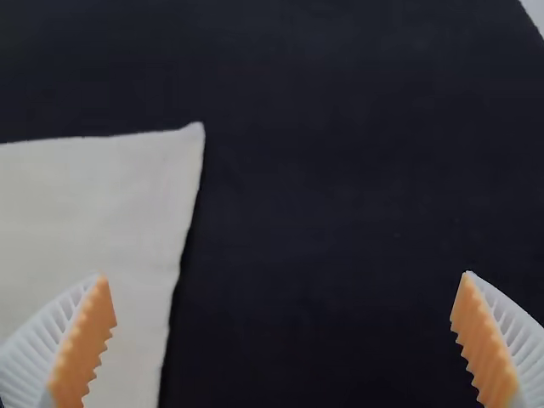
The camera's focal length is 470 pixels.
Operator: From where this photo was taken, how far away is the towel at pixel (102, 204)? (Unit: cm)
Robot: 33.3
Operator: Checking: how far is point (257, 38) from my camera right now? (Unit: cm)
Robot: 44.0
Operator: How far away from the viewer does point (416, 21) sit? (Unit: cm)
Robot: 43.7
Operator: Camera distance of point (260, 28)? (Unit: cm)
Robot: 45.2
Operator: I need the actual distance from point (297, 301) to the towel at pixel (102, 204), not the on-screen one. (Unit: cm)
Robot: 16.6
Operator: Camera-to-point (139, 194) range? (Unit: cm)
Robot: 33.4
